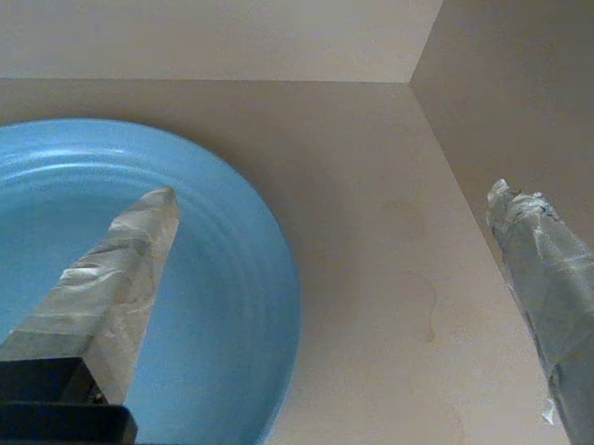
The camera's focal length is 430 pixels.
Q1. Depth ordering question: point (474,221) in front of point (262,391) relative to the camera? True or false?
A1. False.

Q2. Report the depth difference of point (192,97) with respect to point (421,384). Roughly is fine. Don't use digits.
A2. Ninety-four millimetres.

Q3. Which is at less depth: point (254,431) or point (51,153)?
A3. Point (254,431).

